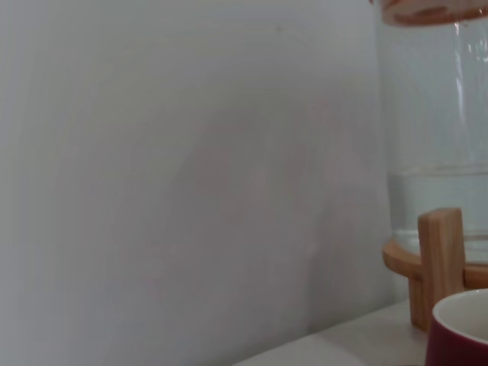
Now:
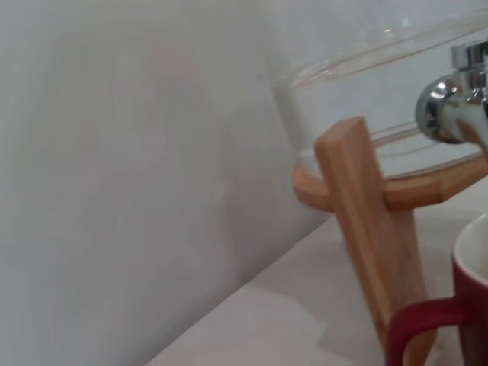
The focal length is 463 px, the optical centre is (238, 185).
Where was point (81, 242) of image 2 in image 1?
[202, 253]
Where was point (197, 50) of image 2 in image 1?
[324, 132]
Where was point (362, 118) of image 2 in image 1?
[459, 209]
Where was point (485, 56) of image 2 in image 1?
out of view
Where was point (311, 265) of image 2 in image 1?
[376, 334]
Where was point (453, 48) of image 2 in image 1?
out of view
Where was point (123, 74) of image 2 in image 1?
[266, 136]
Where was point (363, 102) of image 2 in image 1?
[461, 199]
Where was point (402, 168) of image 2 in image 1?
[482, 258]
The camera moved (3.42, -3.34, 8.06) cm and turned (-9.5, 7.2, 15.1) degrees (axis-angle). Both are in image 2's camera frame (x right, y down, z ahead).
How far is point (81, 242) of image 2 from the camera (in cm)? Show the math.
Match in image 1: (202, 253)
Lens distortion: small
Corrected for the turn = (202, 253) rotated by (9.5, -7.2, -15.1) degrees = (153, 192)
Disparity in x = 153 - 81 = 72 px
Pixels from centre = 153 - 238 = -85 px
Depth = (focal length * move right - pixels from centre * move ahead) / disparity = (463 * 3.42 - (-85) * 8.06) / 72 = (1583.46 - (-685.1)) / 72 = 2268.56 / 72 = 31.5 cm
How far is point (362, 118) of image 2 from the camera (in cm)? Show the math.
Match in image 1: (459, 209)
Lens distortion: small
Corrected for the turn = (459, 209) rotated by (9.5, -7.2, -15.1) degrees = (383, 84)
Disparity in y = 84 - 118 = -34 px
Pixels from centre = 84 - 185 = -101 px
Depth = (focal length * move down - pixels from centre * move ahead) / disparity = (463 * (-3.34) - (-101) * 8.06) / (-34) = (-1546.42 - (-814.06)) / (-34) = -732.36 / (-34) = 21.5 cm
